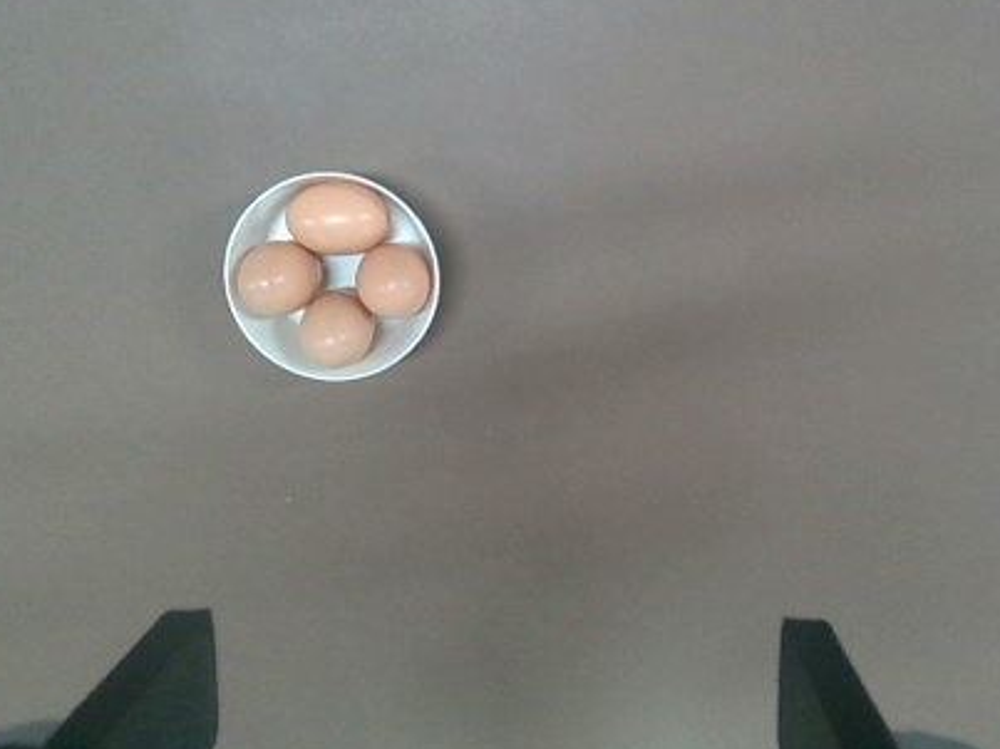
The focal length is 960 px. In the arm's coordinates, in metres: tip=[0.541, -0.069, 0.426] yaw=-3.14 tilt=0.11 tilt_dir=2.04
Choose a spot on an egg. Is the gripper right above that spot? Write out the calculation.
Egg: at (333, 217)
Where the gripper would land: (510, 240)
Gap right in the image ≈ -0.097 m
Gap up in the image ≈ 0.023 m
Image right, in the arm's axes = (cos(yaw), sin(yaw)) = (cos(-3.14), sin(-3.14)) = (-1.000, -0.002)
Image up, in the arm's axes = (-sin(yaw), cos(yaw)) = (0.002, -1.000)
Move = gap right · image right + gap up · image up = -0.097 · (-1.000, -0.002) + 0.023 · (0.002, -1.000) = (0.097, -0.023) m
Goal = tip + move = (0.541, -0.069) + (0.097, -0.023) = (0.638, -0.092) m
Length of the move = √(0.097² + (-0.023)²) = 0.100 m
Lined up (within 0.02 m)? 0.100 ≥ 0.02, so no
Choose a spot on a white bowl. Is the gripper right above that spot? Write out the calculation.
White bowl: at (261, 221)
Where the gripper would land: (510, 240)
Gap right in the image ≈ -0.142 m
Gap up in the image ≈ 0.018 m
Image right, in the arm's axes = (cos(yaw), sin(yaw)) = (cos(-3.14), sin(-3.14)) = (-1.000, -0.002)
Image up, in the arm's axes = (-sin(yaw), cos(yaw)) = (0.002, -1.000)
Move = gap right · image right + gap up · image up = -0.142 · (-1.000, -0.002) + 0.018 · (0.002, -1.000) = (0.142, -0.018) m
Goal = tip + move = (0.541, -0.069) + (0.142, -0.018) = (0.683, -0.087) m
Length of the move = √(0.142² + (-0.018)²) = 0.143 m
Lined up (within 0.02 m)? 0.143 ≥ 0.02, so no
